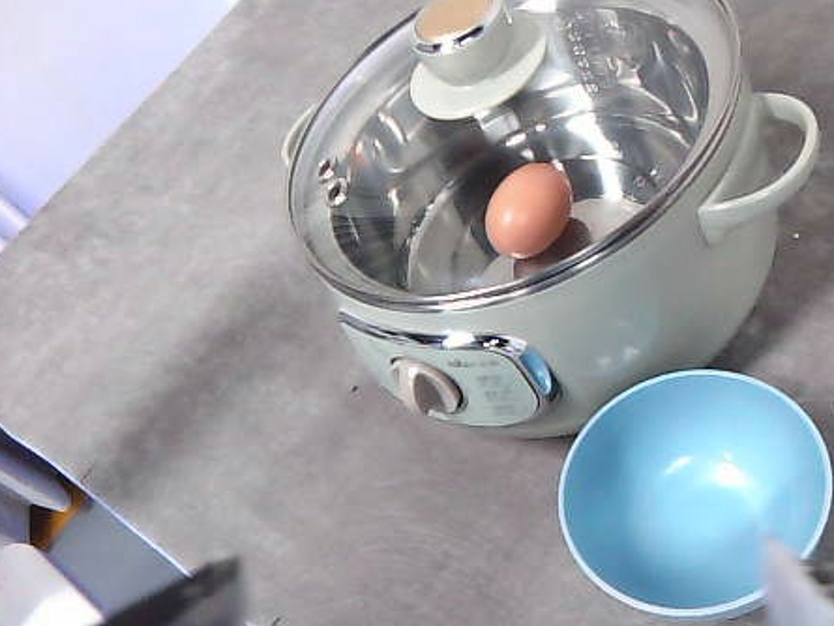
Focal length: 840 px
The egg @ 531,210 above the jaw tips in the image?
yes
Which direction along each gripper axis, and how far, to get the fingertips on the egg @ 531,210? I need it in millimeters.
11 millimetres to the right; 10 millimetres up; 349 millimetres forward
